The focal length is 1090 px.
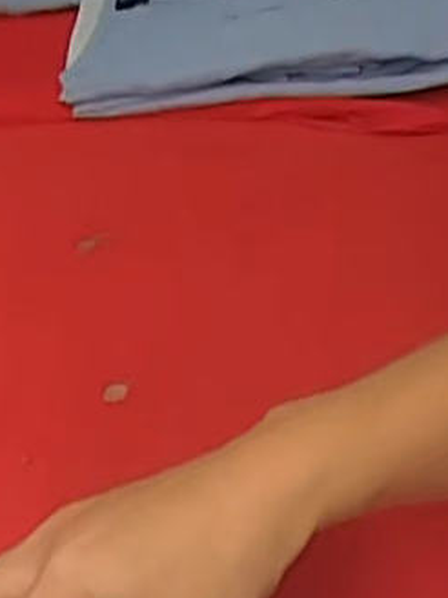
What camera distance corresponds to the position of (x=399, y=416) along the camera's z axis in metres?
0.382

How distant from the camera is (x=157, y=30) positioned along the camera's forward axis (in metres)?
0.675

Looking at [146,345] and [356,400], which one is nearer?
[356,400]

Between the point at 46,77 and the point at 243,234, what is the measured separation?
0.178 meters

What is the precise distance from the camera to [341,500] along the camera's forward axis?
1.250 feet

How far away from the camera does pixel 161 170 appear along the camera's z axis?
2.039ft

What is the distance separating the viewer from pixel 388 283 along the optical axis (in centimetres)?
58.0

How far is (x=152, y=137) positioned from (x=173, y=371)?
16.3 cm

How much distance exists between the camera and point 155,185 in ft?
2.024

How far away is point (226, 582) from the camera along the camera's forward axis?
14.90 inches

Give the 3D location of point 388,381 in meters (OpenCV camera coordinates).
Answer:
(0.058, 0.029, 0.390)

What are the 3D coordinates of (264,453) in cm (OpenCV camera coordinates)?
(1.4, 5.3, 38.7)

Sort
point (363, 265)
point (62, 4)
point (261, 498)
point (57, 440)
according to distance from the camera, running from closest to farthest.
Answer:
point (261, 498) → point (57, 440) → point (363, 265) → point (62, 4)

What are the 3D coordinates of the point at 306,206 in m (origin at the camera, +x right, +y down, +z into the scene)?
(0.046, -0.051, 0.606)

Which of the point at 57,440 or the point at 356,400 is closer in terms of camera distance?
the point at 356,400

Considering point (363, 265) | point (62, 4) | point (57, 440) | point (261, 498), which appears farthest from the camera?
point (62, 4)

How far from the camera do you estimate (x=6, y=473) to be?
0.510 m

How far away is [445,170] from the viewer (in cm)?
60.5

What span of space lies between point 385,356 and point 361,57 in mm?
179

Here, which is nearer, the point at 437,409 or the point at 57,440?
the point at 437,409

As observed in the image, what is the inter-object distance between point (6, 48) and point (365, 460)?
43.7 centimetres

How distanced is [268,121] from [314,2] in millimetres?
82
